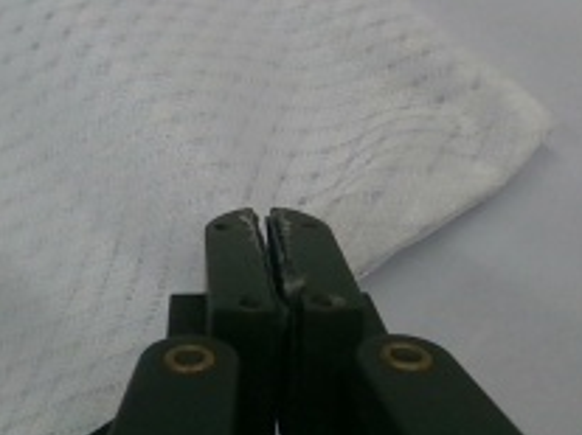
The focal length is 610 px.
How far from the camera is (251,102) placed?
14.5 centimetres

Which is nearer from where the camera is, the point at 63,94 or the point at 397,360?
the point at 397,360

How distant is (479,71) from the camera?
14.3 centimetres

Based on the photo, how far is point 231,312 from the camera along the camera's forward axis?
0.249 ft

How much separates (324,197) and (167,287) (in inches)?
1.34

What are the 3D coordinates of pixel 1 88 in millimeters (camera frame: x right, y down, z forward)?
(-74, -33, 149)

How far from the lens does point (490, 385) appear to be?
0.383 ft

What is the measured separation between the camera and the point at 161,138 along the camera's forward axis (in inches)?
5.46

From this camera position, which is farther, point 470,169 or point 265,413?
point 470,169

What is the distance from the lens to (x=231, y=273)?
0.274 ft

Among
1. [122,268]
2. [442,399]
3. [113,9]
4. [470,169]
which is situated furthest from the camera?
[113,9]

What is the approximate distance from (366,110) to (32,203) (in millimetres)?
77

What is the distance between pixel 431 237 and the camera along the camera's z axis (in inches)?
4.99

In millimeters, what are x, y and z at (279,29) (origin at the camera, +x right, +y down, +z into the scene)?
(-3, -47, 155)

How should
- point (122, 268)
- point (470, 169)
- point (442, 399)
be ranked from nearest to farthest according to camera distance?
point (442, 399)
point (122, 268)
point (470, 169)

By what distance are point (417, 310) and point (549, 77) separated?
0.203 feet

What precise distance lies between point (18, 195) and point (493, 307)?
0.340 feet

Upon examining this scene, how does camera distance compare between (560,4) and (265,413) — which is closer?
(265,413)

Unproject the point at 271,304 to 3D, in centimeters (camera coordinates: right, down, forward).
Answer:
(-0.3, 1.1, 7.8)

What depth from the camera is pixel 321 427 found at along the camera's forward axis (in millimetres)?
77

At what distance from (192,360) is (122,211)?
6.3cm

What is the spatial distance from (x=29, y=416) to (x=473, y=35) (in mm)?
125

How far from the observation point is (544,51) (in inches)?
5.72
